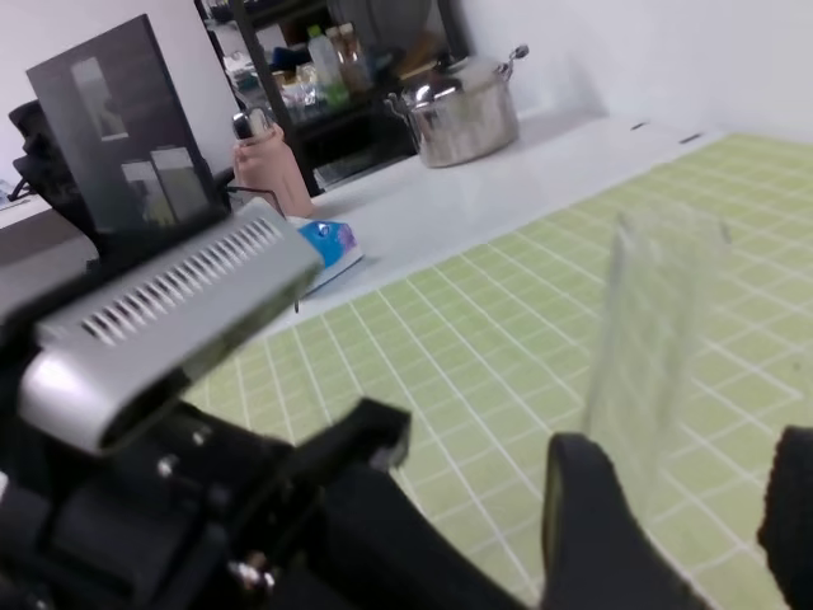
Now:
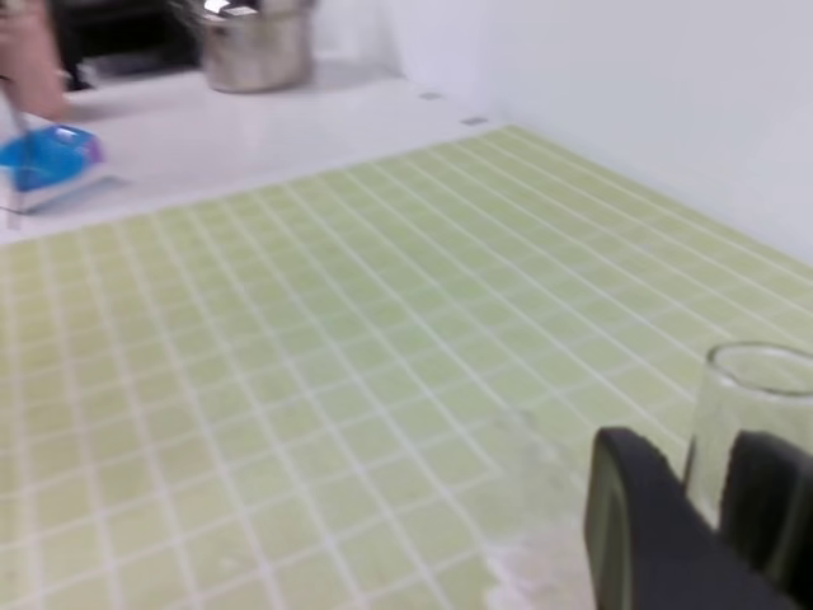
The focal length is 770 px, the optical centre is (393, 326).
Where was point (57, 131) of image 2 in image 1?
[318, 226]
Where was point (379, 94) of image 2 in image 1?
[587, 136]
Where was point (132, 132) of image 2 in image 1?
[371, 217]
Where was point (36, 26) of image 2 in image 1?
[278, 145]
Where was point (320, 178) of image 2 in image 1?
[549, 220]
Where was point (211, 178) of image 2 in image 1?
[449, 240]
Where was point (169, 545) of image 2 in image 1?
[496, 541]
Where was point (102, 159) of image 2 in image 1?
[355, 243]
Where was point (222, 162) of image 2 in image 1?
[455, 225]
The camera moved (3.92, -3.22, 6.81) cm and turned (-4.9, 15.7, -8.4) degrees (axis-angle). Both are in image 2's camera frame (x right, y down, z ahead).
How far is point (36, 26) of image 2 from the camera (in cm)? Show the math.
Same point in image 1: (278, 145)
Lens distortion: small
Corrected for the turn = (278, 145) rotated by (4.9, -15.7, 8.4) degrees = (79, 23)
Parallax in x = 79 − 36 = 43 px
Pixels from centre = 79 − 393 = -314 px
Depth = (focal length × move right − pixels from centre × move ahead) ÷ parallax = (770 × 3.92 − (-314) × 6.81) ÷ 43 = (3018.4 − (-2138.34)) ÷ 43 = 5156.74 ÷ 43 = 119.9 cm
